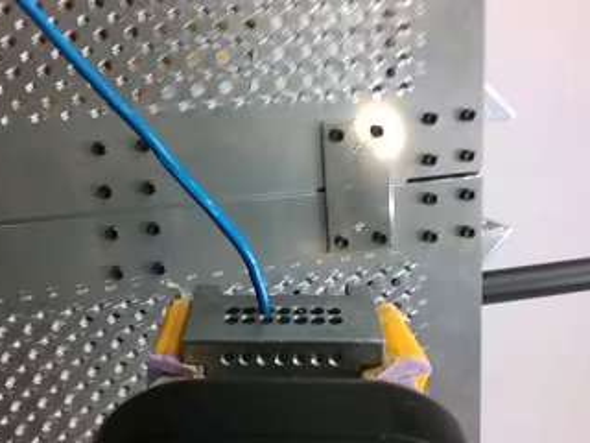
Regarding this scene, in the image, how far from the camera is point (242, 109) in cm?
39.8

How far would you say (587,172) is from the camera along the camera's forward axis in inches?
18.92

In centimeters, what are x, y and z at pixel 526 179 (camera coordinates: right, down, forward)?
(19.3, -3.4, 47.3)

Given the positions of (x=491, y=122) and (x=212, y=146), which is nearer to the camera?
(x=212, y=146)

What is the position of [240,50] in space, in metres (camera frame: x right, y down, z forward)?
(-0.038, -0.119, 0.390)

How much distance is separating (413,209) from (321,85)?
0.388 feet

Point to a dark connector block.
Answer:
(290, 353)

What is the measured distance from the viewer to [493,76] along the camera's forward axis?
44.3cm

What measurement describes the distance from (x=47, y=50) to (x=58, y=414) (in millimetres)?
268

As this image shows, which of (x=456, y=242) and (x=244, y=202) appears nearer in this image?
(x=244, y=202)

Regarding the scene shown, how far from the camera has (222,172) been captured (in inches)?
15.91

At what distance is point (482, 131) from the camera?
430 millimetres

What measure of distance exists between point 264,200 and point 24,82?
0.595 feet

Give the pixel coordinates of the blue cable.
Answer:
[161,157]

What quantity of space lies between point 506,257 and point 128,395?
340mm

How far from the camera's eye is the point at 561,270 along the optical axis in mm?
501

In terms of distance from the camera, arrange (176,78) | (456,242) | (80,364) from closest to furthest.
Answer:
1. (176,78)
2. (80,364)
3. (456,242)

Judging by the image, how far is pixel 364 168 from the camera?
41.5cm

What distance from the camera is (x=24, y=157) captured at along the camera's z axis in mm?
380
